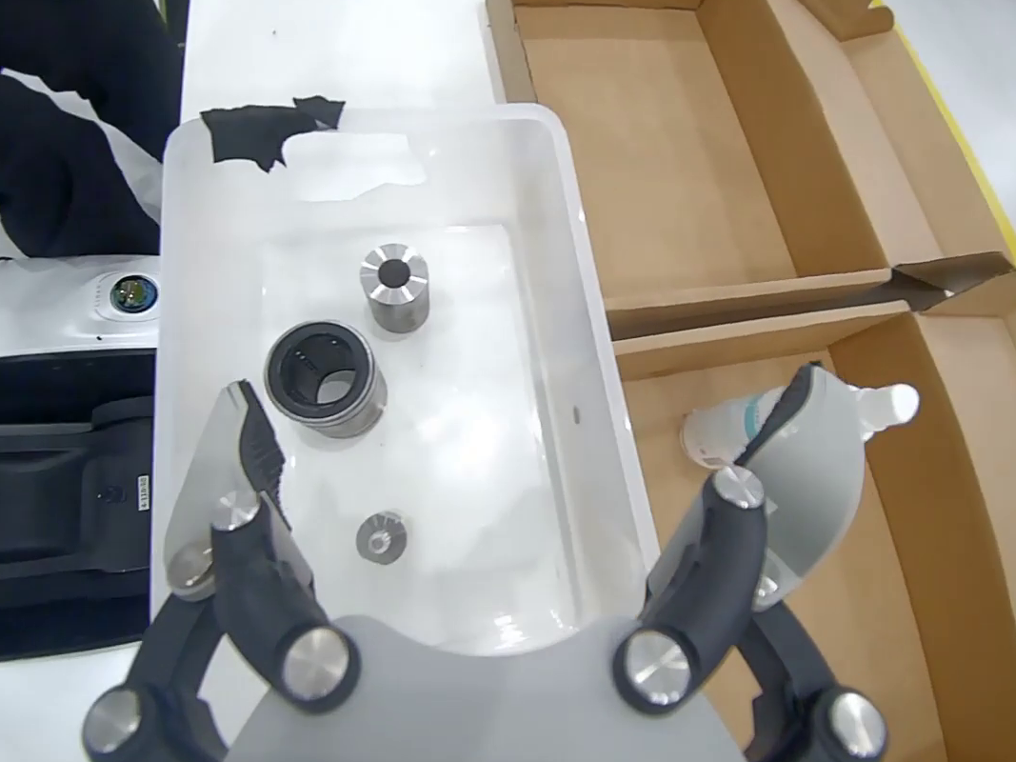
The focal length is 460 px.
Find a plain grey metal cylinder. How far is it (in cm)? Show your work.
Pixel: (393, 274)
Opposite edges: (363, 288), (428, 288)
Apparent span = 428 − 363 = 65 px
Physical span ≈ 3.6 cm
Distance = focal length × physical span ÷ apparent span = 460 × 3.6 ÷ 65 = 25.5 cm
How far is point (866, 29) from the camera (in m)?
0.442
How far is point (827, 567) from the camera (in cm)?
28.2
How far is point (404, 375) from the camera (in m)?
0.289
